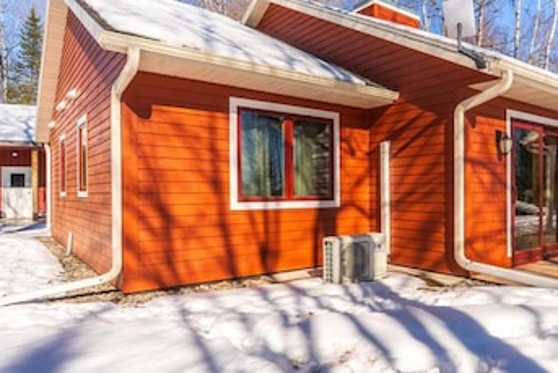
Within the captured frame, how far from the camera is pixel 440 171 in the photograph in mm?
5296

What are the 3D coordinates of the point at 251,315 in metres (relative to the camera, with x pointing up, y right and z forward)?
(-1.09, -0.19, 3.91)

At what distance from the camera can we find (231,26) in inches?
291

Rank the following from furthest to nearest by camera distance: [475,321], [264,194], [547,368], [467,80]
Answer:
[264,194]
[467,80]
[475,321]
[547,368]

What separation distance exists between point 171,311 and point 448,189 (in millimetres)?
3291

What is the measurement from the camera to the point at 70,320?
416 centimetres

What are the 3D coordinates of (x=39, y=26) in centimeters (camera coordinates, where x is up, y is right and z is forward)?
(910, -1313, 2915)

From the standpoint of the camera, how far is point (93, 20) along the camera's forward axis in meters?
4.72

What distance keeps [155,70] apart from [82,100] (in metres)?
2.92

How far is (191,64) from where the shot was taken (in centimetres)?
491

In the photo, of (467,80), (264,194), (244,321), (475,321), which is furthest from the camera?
(264,194)

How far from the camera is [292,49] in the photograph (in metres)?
6.79

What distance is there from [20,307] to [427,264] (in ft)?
14.0

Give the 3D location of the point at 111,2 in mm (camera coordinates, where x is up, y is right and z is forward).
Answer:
(2222, -1930, 5983)

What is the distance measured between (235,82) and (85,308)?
278cm

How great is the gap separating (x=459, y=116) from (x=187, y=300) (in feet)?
11.7

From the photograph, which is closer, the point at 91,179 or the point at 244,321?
the point at 244,321

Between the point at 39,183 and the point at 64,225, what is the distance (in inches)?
329

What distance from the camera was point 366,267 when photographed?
530 cm

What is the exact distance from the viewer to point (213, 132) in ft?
17.9

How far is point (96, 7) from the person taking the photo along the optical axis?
538cm

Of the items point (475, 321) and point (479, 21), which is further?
point (479, 21)
